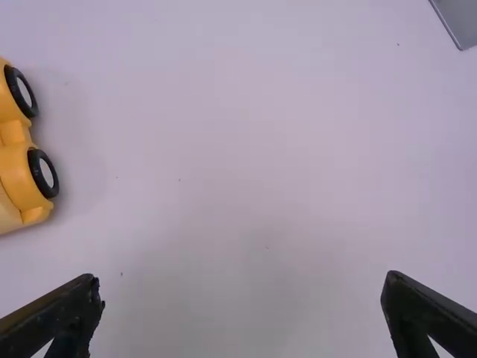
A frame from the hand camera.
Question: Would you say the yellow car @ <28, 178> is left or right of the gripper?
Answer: Left, that's it.

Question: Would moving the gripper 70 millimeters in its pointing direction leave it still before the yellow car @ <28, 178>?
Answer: No.

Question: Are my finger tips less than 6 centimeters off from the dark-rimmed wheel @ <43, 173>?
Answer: No.

